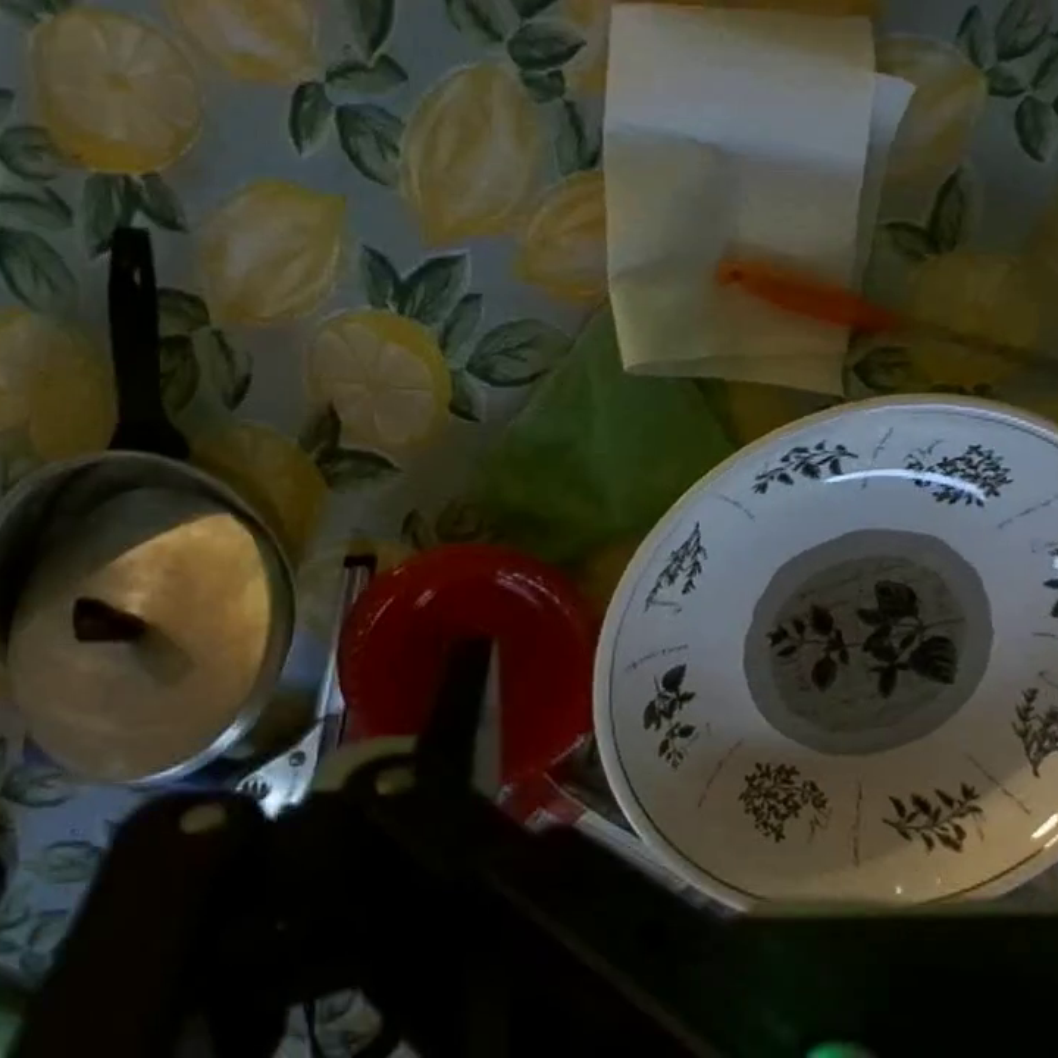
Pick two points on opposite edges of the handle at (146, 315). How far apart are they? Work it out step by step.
True size ≈ 10.7 cm
Opposite edges: (145, 233), (150, 452)
Size in the image = √((150 − 145)² + (452 − 233)²) = 219 px
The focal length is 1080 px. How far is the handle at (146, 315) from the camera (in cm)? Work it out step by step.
Depth = focal length × true size / size in the image = 1080 × 10.7 / 219 = 52.8 cm
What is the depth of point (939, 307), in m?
0.585
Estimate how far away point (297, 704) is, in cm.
64.5
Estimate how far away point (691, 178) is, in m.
0.545
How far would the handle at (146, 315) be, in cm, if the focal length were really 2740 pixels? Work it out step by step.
Depth = focal length × true size / size in the image = 2740 × 10.7 / 219 = 133.9 cm
